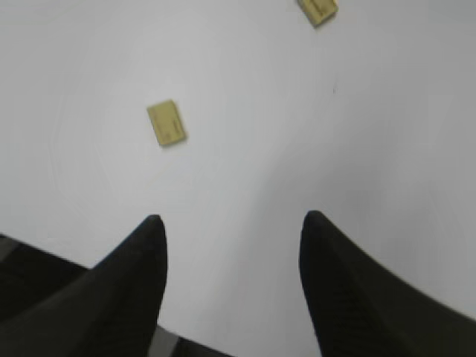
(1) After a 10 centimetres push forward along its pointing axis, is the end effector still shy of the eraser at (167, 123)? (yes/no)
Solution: yes
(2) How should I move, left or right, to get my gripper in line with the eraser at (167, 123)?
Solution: Left, that's it.
